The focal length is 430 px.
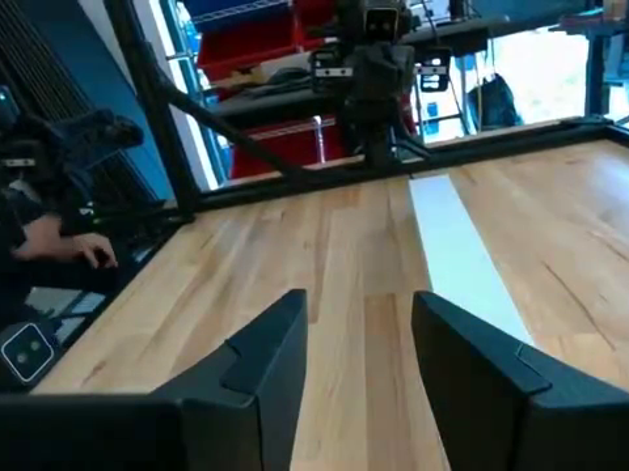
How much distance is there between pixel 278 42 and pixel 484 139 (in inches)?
51.67

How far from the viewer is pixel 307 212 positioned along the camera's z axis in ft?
2.136

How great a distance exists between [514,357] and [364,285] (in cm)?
36.7

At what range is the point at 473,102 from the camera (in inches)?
99.37

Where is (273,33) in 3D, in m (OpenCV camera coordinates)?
(-0.171, -0.845, 1.768)

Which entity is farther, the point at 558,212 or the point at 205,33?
the point at 205,33

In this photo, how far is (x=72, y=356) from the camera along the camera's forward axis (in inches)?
17.22

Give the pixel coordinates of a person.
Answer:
[46,241]

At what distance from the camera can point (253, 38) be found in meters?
1.778

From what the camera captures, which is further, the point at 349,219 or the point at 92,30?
the point at 92,30

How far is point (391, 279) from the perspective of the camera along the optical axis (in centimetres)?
43.2

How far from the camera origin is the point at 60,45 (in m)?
1.760

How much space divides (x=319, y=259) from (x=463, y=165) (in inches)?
13.19

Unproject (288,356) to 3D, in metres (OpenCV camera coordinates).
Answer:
(-0.004, 0.021, 0.075)

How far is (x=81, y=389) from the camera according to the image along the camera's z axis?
384 millimetres

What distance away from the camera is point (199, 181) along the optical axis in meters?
0.813

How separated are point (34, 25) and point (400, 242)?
1.857 metres

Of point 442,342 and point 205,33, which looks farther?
point 205,33

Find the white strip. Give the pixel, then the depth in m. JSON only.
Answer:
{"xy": [461, 255], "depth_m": 0.438}
